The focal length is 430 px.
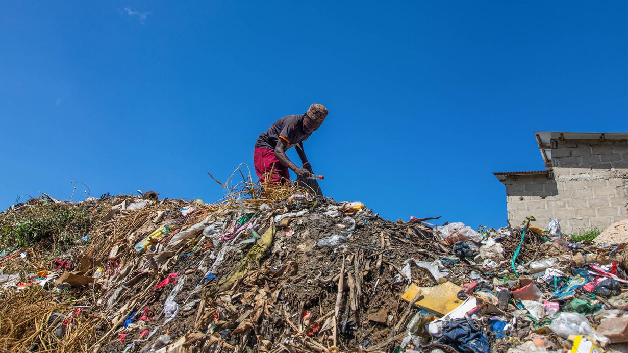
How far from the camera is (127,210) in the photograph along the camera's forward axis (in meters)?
6.39

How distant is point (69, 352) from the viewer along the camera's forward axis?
3.77m

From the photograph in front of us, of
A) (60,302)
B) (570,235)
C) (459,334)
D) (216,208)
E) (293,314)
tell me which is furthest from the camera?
(570,235)

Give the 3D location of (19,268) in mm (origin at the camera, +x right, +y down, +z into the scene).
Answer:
(-3890, 1217, 5625)

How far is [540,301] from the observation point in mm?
3164

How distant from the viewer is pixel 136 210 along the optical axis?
633cm

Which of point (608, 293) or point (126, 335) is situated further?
point (126, 335)

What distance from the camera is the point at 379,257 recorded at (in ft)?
12.5

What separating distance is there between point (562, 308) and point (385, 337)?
1282 millimetres

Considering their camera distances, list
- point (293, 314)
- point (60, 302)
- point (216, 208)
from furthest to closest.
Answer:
point (216, 208) > point (60, 302) > point (293, 314)

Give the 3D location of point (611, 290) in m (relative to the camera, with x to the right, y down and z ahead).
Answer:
(2.18, 0.83, 3.11)

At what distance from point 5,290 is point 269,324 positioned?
337 cm

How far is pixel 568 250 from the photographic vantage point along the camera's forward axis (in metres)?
4.22

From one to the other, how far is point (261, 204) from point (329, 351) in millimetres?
2353

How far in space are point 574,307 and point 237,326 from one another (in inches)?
96.8

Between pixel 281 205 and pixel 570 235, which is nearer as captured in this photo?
pixel 281 205

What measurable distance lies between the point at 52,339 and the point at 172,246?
1377 millimetres

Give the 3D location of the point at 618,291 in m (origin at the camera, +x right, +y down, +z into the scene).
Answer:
(2.22, 0.84, 3.11)

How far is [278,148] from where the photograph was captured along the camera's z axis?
542 centimetres

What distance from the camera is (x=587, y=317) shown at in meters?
2.87

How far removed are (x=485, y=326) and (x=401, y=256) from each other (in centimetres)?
104

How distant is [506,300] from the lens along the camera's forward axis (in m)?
3.17

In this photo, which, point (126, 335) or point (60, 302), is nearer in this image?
point (126, 335)
